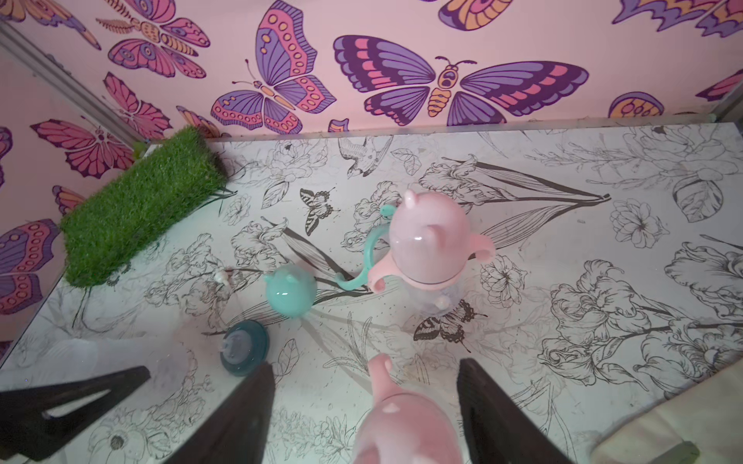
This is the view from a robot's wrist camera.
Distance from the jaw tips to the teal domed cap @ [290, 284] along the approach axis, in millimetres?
It's 217 mm.
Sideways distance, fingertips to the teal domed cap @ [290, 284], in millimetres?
For the teal domed cap @ [290, 284]: 102 mm left.
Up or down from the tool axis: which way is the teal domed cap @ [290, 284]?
For pointing at the teal domed cap @ [290, 284], the required vertical shift in the tool frame is down.
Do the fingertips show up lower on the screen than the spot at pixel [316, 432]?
No.
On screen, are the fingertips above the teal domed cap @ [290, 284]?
No.
